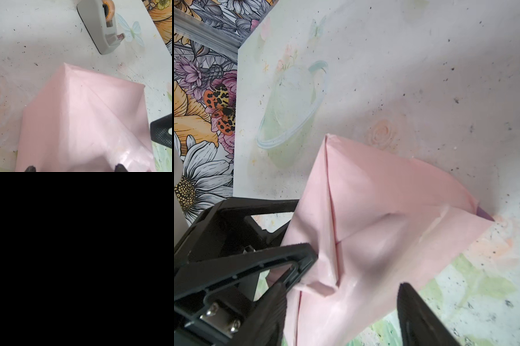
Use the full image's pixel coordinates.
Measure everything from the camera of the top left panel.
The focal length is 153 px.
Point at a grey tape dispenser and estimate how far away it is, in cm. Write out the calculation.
Location: (98, 22)
Opposite edges: (86, 28), (114, 13)
Span in the image = sqrt((114 - 86)**2 + (28 - 13)**2) = 32 px
True span ~ 6.3 cm
Distance = focal length * true span / span in the image = 153 * 6.3 / 32 = 30.1 cm
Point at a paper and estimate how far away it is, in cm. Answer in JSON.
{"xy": [80, 126], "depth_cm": 9.3}
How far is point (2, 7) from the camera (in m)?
0.239
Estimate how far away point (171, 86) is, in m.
0.457
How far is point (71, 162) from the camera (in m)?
0.084
